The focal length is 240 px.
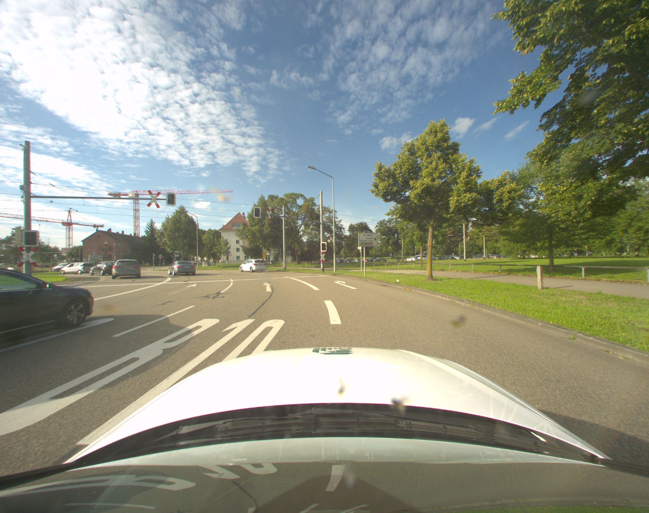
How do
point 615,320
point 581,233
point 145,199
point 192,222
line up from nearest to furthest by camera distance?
point 615,320, point 581,233, point 145,199, point 192,222

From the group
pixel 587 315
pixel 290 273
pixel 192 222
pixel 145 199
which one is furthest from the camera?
pixel 192 222

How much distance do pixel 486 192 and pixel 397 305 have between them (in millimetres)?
9098

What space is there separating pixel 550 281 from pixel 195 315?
15.4 meters

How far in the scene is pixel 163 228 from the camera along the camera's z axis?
44.1 metres

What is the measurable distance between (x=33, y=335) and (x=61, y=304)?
69 centimetres

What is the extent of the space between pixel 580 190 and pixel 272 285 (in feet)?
42.6

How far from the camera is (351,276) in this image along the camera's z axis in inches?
750

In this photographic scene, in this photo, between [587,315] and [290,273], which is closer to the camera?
[587,315]

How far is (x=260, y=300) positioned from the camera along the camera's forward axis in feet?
28.7

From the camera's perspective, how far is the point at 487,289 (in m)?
10.0

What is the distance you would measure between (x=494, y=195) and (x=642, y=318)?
8346mm

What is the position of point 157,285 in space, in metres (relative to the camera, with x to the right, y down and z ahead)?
(-10.16, 1.76, 14.39)

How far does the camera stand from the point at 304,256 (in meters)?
58.4

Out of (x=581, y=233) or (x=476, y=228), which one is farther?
(x=581, y=233)

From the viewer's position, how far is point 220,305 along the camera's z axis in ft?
25.8

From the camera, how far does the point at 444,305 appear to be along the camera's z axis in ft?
24.7

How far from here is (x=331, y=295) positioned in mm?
9887

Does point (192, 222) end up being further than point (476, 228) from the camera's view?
Yes

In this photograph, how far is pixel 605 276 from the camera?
12310 millimetres

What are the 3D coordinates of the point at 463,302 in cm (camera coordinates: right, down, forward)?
(435, 152, 787)

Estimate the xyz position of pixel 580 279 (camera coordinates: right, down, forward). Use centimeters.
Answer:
(1255, 121, 1212)

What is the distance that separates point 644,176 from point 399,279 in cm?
1053
